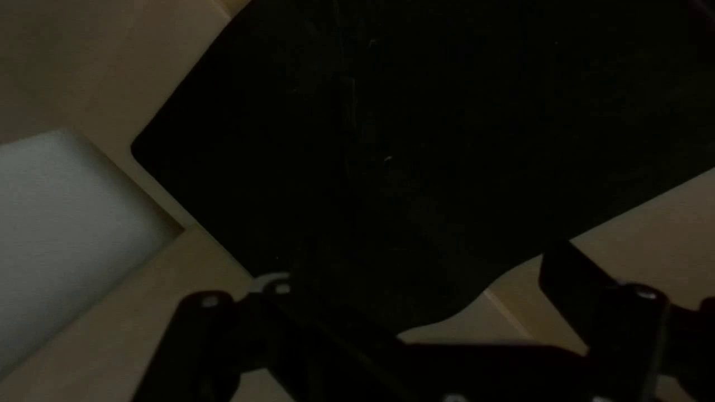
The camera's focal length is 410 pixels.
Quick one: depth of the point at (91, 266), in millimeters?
approximately 488 millimeters
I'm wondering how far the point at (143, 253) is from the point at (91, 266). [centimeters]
approximately 5.7 centimeters
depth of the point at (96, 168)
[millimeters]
approximately 546 millimeters
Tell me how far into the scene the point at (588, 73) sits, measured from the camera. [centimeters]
approximately 37.4 centimeters
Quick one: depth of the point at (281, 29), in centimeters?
approximately 41.9 centimeters
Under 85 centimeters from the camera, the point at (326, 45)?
yes
